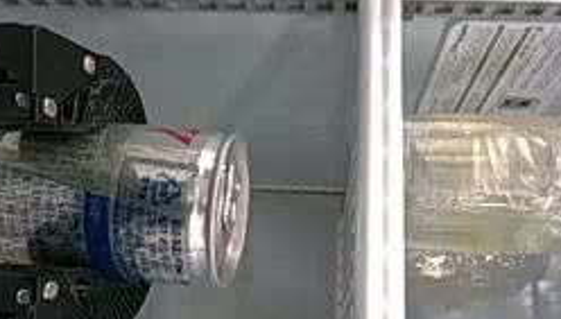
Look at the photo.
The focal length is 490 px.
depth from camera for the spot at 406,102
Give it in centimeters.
It's about 32.1 cm away.
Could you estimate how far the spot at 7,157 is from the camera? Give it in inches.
Estimated at 6.0 in.
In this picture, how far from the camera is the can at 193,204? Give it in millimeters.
145 mm, roughly.
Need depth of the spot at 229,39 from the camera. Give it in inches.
10.7 in from the camera.
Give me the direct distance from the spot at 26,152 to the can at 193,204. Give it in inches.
Roughly 2.1 in in a straight line.
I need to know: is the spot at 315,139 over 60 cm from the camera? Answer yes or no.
No
